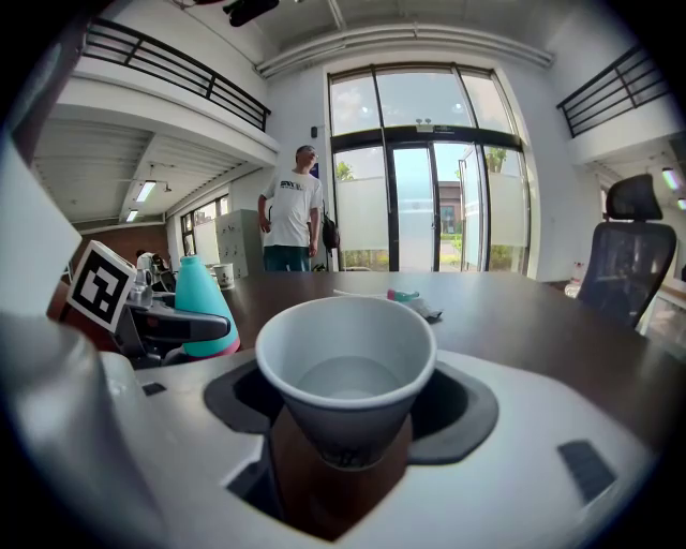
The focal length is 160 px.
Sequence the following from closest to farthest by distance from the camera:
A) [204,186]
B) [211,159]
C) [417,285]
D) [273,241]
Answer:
1. [417,285]
2. [273,241]
3. [211,159]
4. [204,186]

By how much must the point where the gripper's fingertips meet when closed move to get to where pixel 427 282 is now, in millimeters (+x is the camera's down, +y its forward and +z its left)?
(-10, 356, -255)

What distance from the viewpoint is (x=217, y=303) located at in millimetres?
175

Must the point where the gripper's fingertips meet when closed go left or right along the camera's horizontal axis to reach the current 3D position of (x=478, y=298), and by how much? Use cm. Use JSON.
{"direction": "right", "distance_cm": 31.7}

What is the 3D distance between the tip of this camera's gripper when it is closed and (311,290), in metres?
0.371

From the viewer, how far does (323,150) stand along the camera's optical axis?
89.10 inches

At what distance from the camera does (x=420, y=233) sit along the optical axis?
2.408 meters

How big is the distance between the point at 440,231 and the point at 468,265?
0.945 meters

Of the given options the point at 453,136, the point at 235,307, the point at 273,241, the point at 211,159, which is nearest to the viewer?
the point at 235,307

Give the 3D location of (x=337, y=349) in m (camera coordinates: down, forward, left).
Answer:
(0.047, 0.088, 0.005)

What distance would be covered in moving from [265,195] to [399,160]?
7.011ft

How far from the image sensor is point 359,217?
8.654ft

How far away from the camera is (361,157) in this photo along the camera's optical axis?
2.403 metres

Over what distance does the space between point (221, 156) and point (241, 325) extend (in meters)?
3.576

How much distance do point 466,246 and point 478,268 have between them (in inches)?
19.72

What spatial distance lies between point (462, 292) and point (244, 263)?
10.243 feet

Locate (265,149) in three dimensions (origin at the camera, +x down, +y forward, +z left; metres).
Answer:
(-2.061, 2.250, 1.394)

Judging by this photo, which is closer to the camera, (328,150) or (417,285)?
(417,285)

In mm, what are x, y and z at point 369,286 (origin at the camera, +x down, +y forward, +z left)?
(53, 462, -68)

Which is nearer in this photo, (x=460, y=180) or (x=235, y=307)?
(x=235, y=307)

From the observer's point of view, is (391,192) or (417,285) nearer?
(417,285)

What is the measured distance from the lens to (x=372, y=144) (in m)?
2.274

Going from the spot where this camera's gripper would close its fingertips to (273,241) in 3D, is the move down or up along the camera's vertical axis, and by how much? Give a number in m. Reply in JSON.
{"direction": "up", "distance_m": 0.276}

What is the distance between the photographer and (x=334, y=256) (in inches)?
104.96

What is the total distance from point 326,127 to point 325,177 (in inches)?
37.79

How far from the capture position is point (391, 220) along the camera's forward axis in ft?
8.062

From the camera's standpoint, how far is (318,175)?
2369mm
